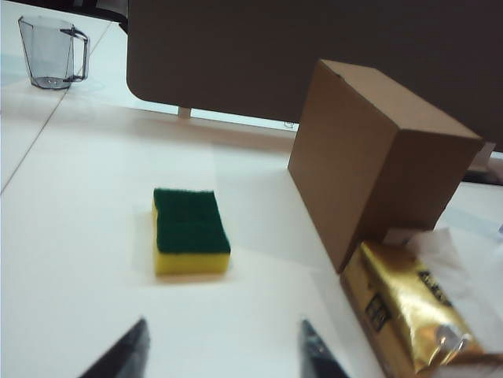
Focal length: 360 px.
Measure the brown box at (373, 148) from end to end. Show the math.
Actual size ~ 20.2 cm
Endpoints: (320, 237), (408, 90)
Size in the image = sqrt((408 - 320)**2 + (237 - 90)**2) = 171 px
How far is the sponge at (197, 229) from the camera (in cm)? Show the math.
Actual size ~ 6.9 cm
Endpoints: (154, 231), (223, 229)
Size in the image = sqrt((223 - 154)**2 + (231 - 229)**2) = 69 px
Distance = focal length * actual size / size in the image = 360 * 6.9 / 69 = 36.0 cm
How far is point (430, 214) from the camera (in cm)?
36.7
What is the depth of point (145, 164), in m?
0.50
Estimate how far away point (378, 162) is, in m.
0.33
